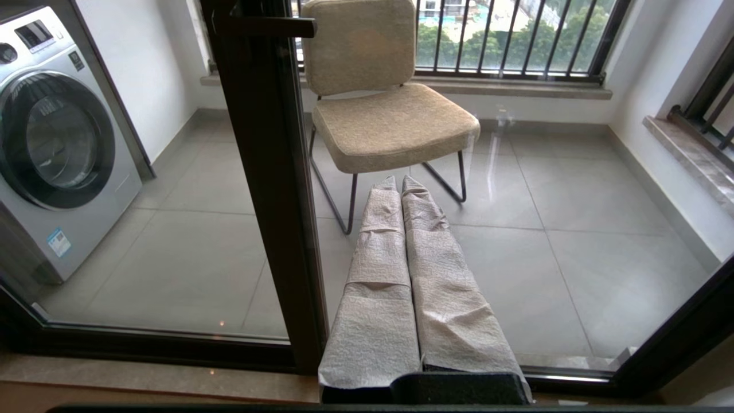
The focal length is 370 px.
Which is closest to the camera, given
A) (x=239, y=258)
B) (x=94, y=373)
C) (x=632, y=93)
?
(x=94, y=373)

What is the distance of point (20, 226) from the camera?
1.143 m

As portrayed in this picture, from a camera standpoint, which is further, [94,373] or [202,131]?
[202,131]

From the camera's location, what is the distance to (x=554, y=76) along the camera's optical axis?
81.06 inches

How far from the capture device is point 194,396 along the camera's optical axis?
3.424ft

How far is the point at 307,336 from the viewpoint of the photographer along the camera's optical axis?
0.929 m

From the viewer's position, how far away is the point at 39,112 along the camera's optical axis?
1160 millimetres

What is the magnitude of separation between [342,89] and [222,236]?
2.568ft

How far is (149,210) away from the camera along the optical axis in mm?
1623

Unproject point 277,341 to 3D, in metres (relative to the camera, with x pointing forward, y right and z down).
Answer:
(1.089, -0.267, 0.352)

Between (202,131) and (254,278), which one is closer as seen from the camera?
(254,278)

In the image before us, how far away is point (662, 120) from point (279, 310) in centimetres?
186.7

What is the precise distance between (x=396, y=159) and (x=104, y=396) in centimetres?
111.9

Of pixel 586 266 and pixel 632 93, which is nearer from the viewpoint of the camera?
pixel 586 266

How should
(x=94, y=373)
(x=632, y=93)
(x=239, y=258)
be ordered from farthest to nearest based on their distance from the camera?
(x=632, y=93)
(x=239, y=258)
(x=94, y=373)

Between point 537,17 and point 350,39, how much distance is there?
1107 mm

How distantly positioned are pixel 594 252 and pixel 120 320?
174.7 centimetres

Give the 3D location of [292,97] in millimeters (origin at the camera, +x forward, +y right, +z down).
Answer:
(505, -105, -164)

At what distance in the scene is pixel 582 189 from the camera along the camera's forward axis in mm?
1732

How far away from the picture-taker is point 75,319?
1264mm

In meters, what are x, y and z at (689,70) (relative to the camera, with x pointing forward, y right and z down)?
(1.562, 1.331, -0.625)

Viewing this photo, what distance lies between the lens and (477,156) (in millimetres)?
1901

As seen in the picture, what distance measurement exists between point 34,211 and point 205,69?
1.105 metres
